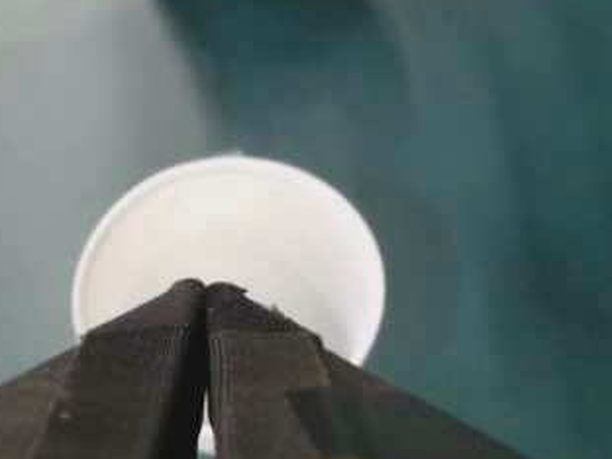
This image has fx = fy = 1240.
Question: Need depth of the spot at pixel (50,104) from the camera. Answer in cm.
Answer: It's 43.4 centimeters away.

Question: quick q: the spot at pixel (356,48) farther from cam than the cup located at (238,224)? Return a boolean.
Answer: True

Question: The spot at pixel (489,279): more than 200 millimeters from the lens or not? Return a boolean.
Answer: True

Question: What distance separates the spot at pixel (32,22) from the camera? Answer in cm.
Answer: 45.8 centimeters.

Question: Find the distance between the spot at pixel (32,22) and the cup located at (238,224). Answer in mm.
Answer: It's about 165 millimeters.

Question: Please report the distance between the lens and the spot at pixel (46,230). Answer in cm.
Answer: That's 40.5 centimeters.

